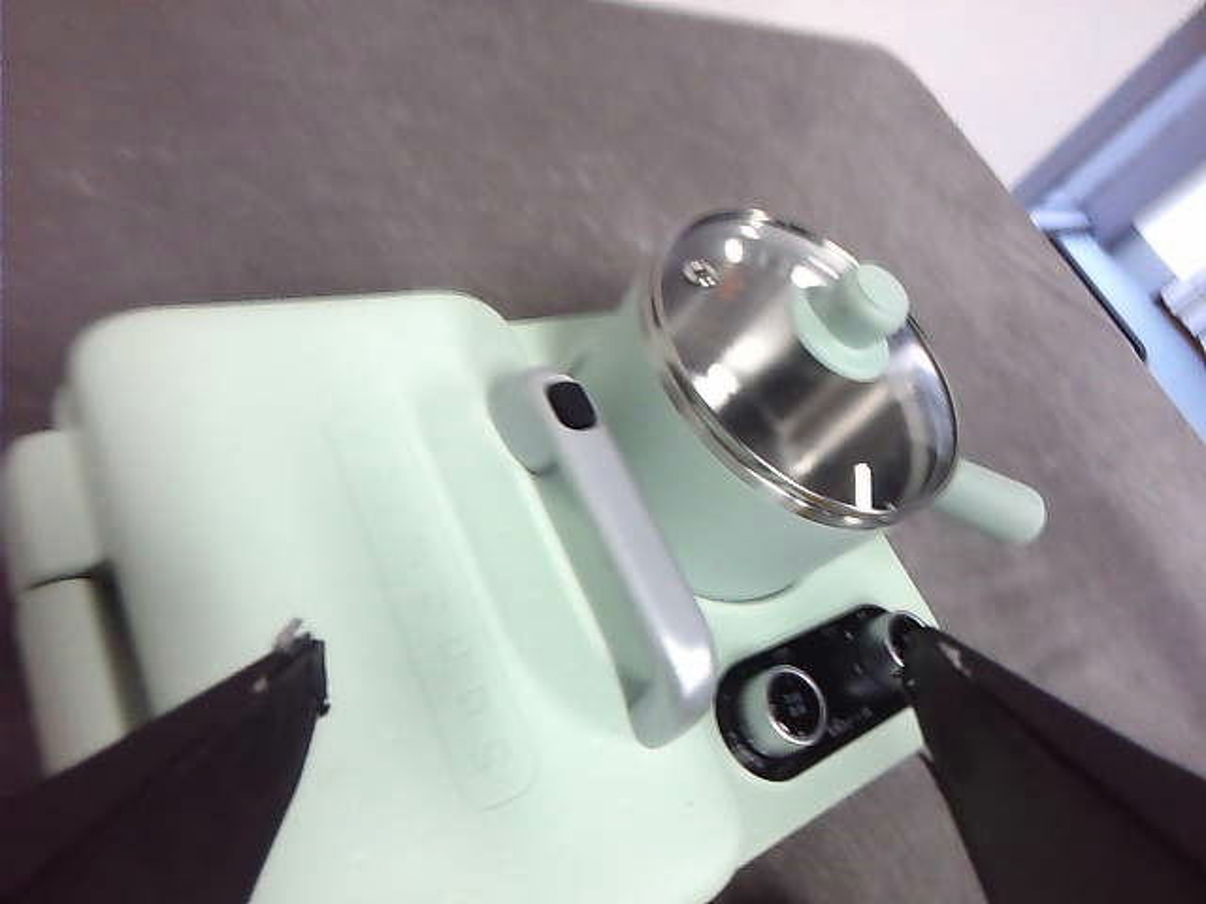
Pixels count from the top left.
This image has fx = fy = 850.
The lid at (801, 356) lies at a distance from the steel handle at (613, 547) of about 11.3 cm.
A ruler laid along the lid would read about 14.9 cm.
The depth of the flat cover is 28.2 cm.
